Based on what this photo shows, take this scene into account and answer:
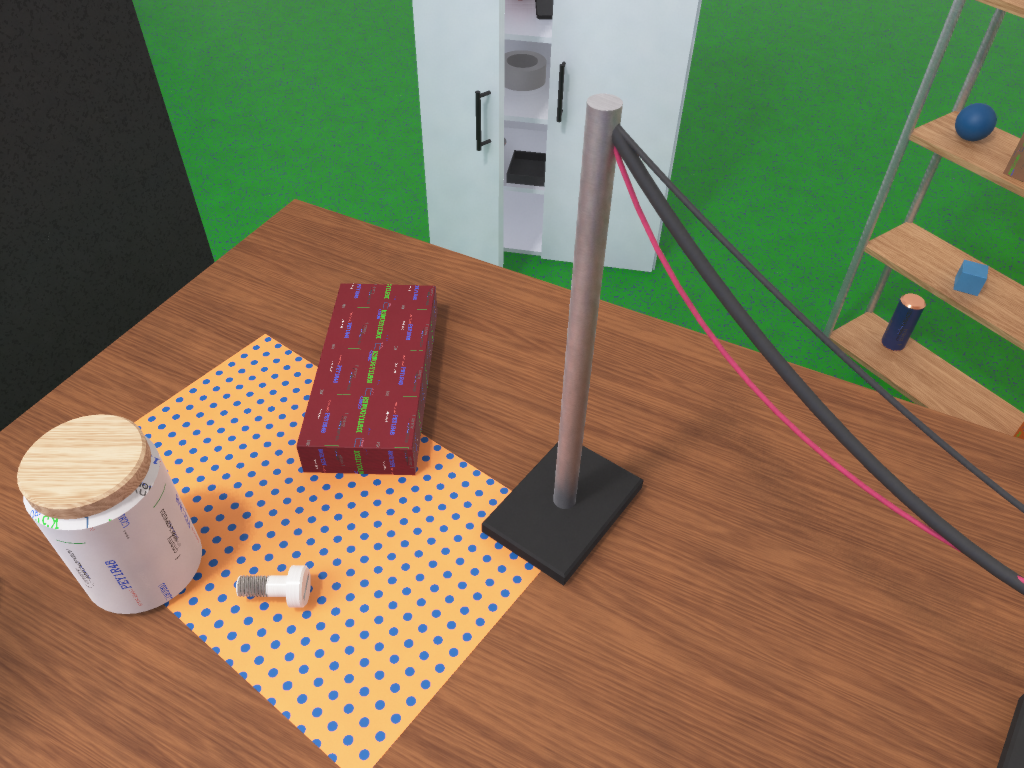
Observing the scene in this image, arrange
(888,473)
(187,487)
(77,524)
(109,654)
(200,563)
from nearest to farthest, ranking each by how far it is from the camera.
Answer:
(888,473)
(77,524)
(109,654)
(200,563)
(187,487)

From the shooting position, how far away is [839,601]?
611mm

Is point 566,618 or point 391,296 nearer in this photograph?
point 566,618

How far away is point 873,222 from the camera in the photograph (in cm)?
165.6

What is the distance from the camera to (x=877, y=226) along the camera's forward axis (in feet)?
7.289

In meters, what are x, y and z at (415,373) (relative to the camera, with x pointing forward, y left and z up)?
(0.721, 0.086, 0.009)

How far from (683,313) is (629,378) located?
123.6 centimetres

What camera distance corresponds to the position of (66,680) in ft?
1.840

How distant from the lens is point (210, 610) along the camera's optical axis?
0.598m

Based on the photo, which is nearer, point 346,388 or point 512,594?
point 512,594

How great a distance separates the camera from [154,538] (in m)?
0.553

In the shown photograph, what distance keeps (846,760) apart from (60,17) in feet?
3.220

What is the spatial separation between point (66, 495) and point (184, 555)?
0.111 meters

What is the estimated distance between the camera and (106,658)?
57.2 centimetres

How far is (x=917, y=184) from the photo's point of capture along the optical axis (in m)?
2.372

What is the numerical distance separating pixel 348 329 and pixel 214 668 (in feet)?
1.056

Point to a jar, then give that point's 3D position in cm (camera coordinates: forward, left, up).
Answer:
[111,512], at (51.6, 25.7, -8.2)

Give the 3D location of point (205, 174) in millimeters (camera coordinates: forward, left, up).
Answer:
(2361, 898, 614)
